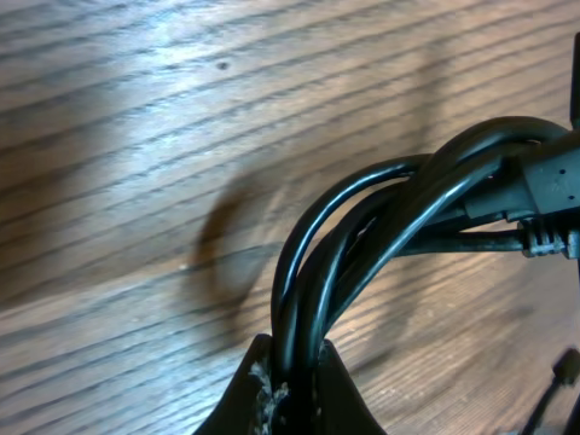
Input: How much more distant from the viewpoint is pixel (236, 250) than pixel (35, 163)? Report lengths in mm.
Output: 30 mm
Input: How much more distant from the viewpoint is pixel (496, 48) than pixel (187, 228)? Report lengths in mm.
Output: 44 mm
Input: Let me know the depth of pixel (531, 318). Report lengths in mm.
Output: 222 mm
Input: Depth of pixel (232, 103) from the viewer? Report lengths in mm.
Output: 110 mm
